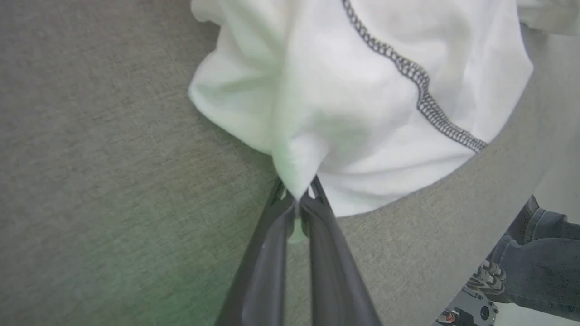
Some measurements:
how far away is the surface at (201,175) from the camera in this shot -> roughly 102mm
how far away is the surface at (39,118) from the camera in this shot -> roughly 86mm
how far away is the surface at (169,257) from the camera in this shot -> roughly 93mm
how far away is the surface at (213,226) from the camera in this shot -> roughly 101mm
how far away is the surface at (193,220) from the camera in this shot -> roughly 99mm
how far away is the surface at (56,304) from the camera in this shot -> roughly 79mm
